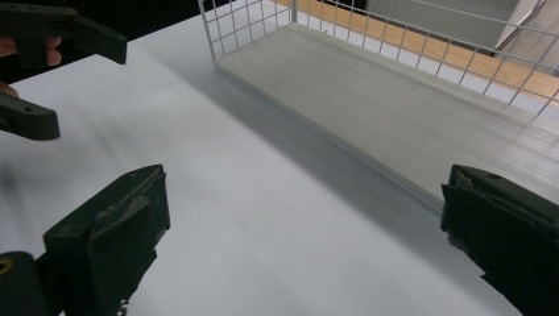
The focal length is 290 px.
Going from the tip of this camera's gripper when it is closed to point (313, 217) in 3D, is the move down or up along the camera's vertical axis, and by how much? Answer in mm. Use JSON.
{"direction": "down", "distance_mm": 43}

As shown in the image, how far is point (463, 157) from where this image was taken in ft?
0.810

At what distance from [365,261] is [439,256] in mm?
54

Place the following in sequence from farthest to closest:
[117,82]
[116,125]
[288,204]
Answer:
[117,82], [116,125], [288,204]

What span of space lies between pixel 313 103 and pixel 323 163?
2.90 inches

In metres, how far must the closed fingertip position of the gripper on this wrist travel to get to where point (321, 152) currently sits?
0.172

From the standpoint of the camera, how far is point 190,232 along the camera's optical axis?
0.763ft

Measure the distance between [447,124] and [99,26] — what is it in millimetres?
318

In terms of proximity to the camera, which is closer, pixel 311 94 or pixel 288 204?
pixel 288 204

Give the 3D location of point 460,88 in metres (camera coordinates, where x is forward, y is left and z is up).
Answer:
(0.308, -0.196, 0.074)

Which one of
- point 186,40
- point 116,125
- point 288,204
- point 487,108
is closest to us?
point 288,204

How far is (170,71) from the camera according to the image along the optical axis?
39.5 cm

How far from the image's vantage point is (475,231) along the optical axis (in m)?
0.077

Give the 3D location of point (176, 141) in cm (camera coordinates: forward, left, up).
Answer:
(30.3, 10.9, 1.7)

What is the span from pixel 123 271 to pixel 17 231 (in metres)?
0.258

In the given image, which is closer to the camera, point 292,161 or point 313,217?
point 313,217

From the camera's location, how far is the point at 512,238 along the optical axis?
0.220 ft

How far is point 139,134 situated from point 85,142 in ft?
0.190

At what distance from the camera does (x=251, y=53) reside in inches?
15.16

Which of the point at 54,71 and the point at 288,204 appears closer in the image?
the point at 288,204

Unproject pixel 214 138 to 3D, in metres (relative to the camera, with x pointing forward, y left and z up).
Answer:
(0.302, 0.068, 0.020)

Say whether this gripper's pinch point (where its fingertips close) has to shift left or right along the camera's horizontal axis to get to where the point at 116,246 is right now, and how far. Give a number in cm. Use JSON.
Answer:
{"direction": "left", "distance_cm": 4.5}

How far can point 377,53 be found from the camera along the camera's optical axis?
0.364m

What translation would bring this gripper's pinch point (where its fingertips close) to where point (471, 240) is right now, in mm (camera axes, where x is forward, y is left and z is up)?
(-33, -45, -16)

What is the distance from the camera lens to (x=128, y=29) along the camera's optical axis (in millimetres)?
565

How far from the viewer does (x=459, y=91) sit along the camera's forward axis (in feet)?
0.999

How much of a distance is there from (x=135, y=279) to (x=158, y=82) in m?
0.357
